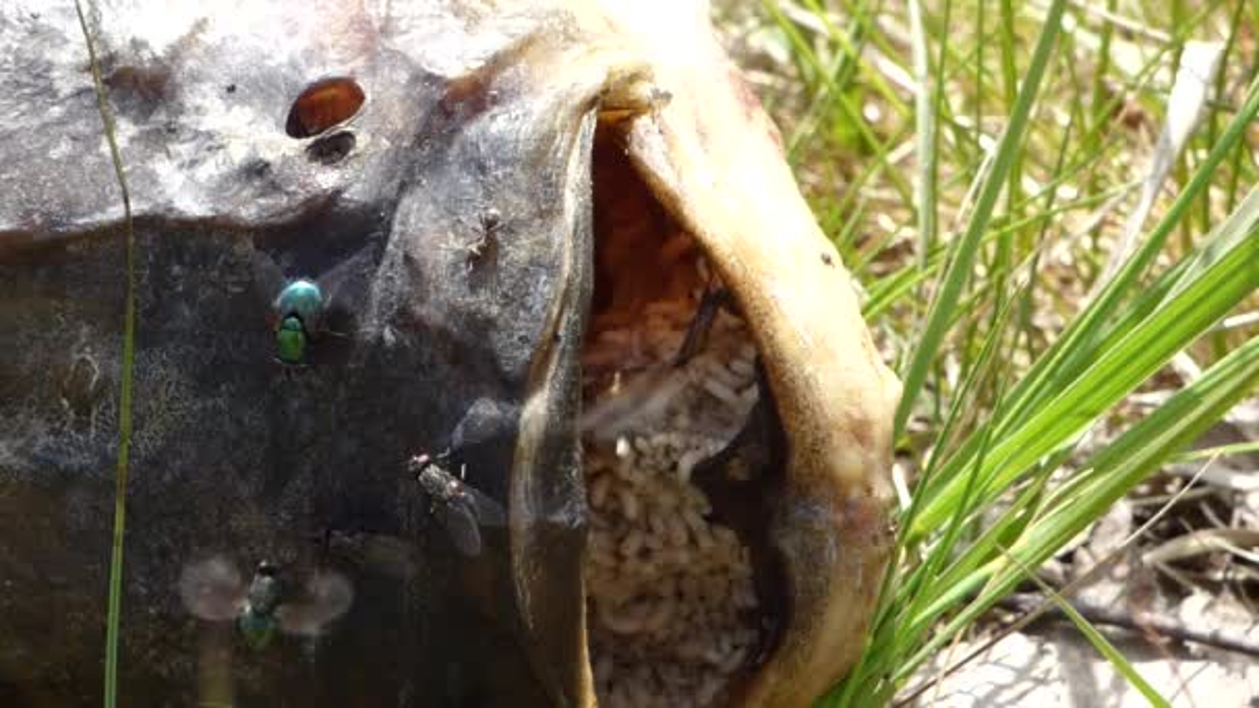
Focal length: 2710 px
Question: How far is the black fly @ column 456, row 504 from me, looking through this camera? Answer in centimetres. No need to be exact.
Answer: 26 cm.

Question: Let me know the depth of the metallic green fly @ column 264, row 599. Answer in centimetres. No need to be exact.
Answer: 26 cm.

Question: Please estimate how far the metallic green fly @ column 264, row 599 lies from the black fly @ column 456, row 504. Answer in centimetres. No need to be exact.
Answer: 2 cm.

